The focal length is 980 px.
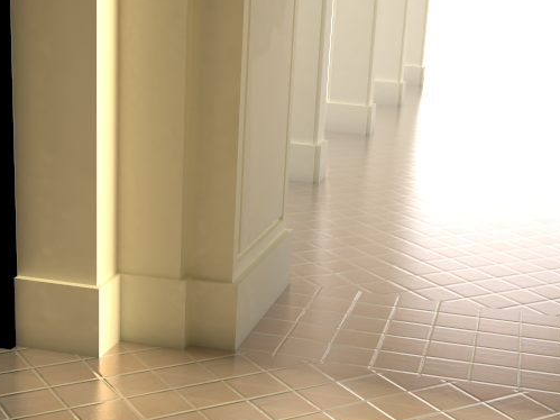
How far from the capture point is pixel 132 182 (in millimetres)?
5930

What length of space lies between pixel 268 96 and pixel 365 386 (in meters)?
2.01

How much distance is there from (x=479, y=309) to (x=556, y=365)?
107 centimetres

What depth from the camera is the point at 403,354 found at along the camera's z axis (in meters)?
6.15

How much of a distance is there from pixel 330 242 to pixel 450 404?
340cm

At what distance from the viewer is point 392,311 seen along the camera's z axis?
6951 millimetres

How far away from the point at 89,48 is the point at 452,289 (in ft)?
11.4

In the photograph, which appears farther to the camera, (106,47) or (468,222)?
(468,222)

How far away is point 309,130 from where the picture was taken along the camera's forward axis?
11062 mm

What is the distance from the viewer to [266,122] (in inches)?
254

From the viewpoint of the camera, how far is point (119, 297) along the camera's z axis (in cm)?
607

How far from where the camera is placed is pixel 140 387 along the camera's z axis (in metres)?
5.46

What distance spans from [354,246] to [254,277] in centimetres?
240

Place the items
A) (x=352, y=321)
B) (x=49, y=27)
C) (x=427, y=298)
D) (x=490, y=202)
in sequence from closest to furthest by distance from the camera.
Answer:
(x=49, y=27) < (x=352, y=321) < (x=427, y=298) < (x=490, y=202)

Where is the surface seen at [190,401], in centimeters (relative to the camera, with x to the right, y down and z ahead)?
(-49, 104, 532)

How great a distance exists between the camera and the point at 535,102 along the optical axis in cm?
2040

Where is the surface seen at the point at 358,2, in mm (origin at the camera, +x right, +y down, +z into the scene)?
(1146, -2981, 14424)

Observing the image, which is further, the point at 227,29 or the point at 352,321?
the point at 352,321

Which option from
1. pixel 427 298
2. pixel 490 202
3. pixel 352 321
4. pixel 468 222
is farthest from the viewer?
pixel 490 202

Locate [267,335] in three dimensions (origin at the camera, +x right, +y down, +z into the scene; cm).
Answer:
(-8, 82, 636)

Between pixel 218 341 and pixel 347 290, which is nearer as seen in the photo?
pixel 218 341

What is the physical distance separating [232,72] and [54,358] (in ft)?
6.46

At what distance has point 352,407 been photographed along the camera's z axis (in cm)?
534
